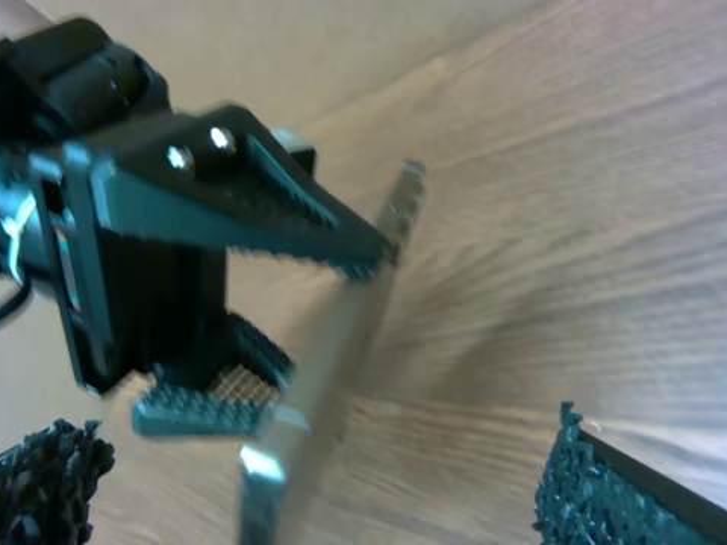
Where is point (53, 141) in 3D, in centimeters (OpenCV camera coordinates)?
(-13.6, -5.8, 20.4)

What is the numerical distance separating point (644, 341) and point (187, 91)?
0.662 metres

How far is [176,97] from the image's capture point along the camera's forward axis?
71.7cm

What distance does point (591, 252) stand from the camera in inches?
12.38

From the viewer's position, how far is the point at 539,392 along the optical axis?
0.293m

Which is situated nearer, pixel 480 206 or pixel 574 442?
pixel 574 442

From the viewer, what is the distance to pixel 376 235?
0.147 m

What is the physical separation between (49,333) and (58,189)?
25.35 inches

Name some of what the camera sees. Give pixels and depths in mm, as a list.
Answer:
- phone (336, 348): 118 mm

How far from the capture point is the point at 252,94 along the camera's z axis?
66.9 cm

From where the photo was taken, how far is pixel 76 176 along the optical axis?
0.130 metres

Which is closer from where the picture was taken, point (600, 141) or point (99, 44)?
point (99, 44)

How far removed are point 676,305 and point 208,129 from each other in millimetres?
249

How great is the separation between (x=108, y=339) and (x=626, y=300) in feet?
0.868

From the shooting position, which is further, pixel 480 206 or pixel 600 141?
pixel 480 206

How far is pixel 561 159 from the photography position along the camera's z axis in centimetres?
36.4

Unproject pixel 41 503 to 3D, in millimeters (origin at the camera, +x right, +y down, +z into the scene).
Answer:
(-51, 37, 74)

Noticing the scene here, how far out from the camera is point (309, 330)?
1.544ft
